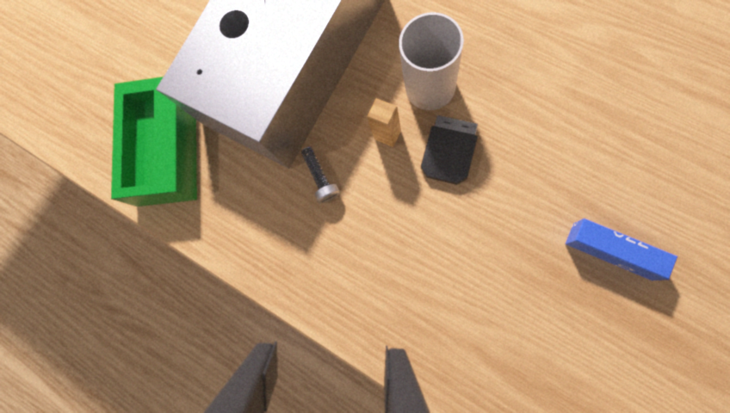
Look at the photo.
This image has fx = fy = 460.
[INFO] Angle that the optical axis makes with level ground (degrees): 77°
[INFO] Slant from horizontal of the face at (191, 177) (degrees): 90°
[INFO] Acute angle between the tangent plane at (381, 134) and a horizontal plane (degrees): 90°
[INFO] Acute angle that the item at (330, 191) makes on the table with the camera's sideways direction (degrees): 64°
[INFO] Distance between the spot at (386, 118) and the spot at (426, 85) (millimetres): 38 mm
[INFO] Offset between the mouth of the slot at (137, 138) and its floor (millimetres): 17 mm
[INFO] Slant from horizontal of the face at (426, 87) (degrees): 89°
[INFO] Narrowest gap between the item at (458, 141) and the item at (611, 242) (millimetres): 83 mm
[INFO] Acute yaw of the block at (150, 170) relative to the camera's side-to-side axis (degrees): 85°
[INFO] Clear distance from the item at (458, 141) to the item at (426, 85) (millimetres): 8 mm
